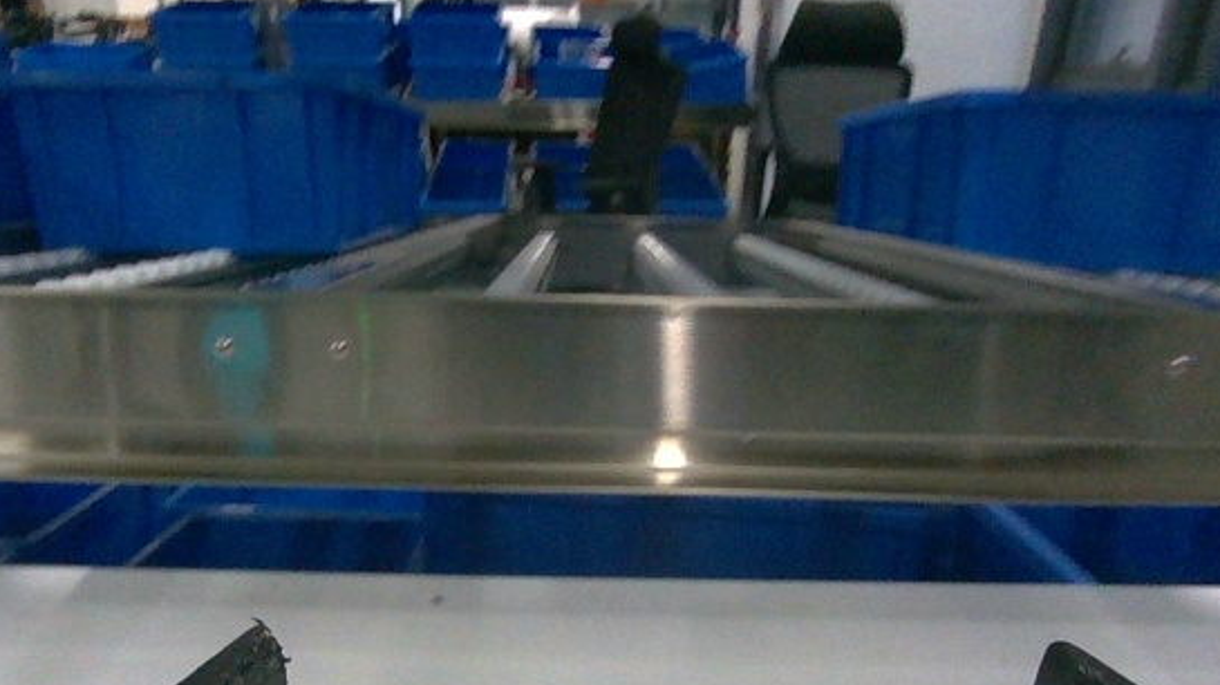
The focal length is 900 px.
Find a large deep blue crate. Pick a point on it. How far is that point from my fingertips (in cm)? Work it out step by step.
Where the fingertips would meet: at (653, 665), depth ≈ 10.1 cm
Large deep blue crate: at (254, 162), depth ≈ 91.5 cm
Forward = object depth − fingertip depth = 91.5 − 10.1 = 81.4 cm
Right of the fingertips ≈ -33.7 cm
Down from the fingertips ≈ -33.1 cm
Total distance = √(forward² + right² + down²) = √(81.4² + (-33.7)² + (-33.1)²) = 94.1 cm
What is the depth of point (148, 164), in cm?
91.3
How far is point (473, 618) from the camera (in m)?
0.503
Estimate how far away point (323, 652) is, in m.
0.472
